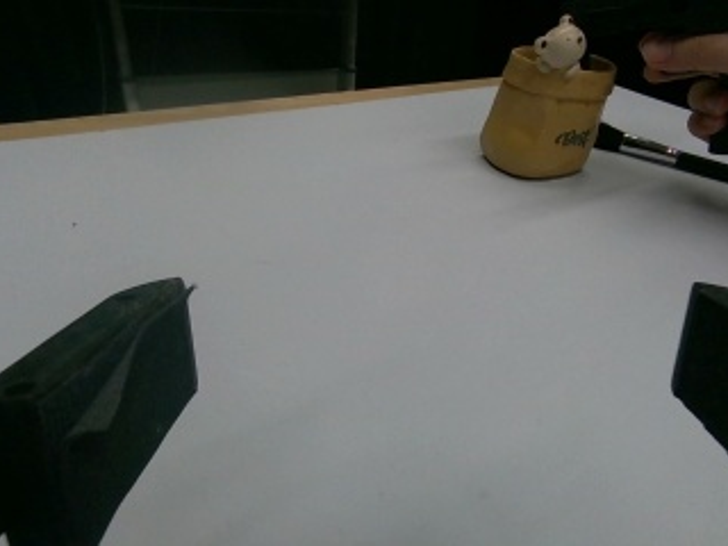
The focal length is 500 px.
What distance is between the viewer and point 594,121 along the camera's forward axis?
1.122 ft

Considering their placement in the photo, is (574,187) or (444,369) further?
(574,187)

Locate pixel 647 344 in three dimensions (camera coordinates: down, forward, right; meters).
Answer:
(0.033, 0.219, 0.129)

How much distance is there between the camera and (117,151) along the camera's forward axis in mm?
346

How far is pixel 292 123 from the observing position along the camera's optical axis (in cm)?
41.8

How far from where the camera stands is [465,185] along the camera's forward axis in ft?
1.13

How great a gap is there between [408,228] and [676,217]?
0.19 m

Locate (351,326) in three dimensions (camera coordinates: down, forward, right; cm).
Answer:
(2.3, 21.5, -0.5)

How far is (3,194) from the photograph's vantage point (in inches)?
11.21

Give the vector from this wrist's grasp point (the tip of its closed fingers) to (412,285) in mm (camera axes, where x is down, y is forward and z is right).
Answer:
(-1, 130, 10)

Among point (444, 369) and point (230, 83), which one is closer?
point (444, 369)

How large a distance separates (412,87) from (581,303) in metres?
0.41

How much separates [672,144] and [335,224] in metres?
0.36

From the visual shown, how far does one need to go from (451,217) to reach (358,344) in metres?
0.13

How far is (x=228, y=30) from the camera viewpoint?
1.58 metres

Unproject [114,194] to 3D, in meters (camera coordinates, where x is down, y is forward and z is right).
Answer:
(-0.046, 0.296, -0.146)

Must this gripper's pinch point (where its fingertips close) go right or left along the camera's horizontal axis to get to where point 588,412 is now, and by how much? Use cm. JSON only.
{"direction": "right", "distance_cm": 7.1}

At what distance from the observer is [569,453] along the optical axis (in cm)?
16.9

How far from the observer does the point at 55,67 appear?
1418 millimetres

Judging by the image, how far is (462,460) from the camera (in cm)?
16.4

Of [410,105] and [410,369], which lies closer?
[410,369]

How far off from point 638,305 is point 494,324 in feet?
0.27

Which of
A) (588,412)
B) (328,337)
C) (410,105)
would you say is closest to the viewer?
(588,412)

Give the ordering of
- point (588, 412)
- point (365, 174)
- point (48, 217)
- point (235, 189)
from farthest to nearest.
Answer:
point (365, 174), point (235, 189), point (48, 217), point (588, 412)

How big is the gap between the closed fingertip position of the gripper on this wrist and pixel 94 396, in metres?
0.07

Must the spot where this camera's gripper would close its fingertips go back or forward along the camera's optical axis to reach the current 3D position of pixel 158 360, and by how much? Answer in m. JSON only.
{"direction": "back", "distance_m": 0.038}

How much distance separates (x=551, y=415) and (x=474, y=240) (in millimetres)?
124
